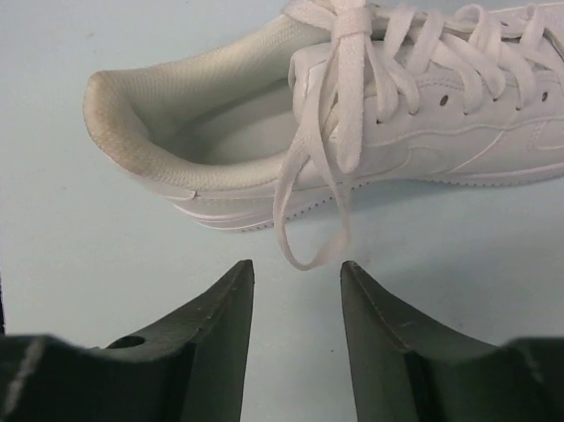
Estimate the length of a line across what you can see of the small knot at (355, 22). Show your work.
True span ≈ 1.2 cm
Endpoints: (334, 25), (370, 20)
Apparent span = √((370 - 334)² + (25 - 20)²) = 36 px
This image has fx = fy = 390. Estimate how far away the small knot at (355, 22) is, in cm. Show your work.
Depth = focal length × true span / apparent span = 390 × 1.2 / 36 = 13.0 cm
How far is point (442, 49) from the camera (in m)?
0.149
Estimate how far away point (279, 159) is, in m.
0.158
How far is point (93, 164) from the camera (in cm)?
27.3
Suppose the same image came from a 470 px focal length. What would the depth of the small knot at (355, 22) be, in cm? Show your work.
Depth = focal length × true span / apparent span = 470 × 1.2 / 36 = 15.7 cm
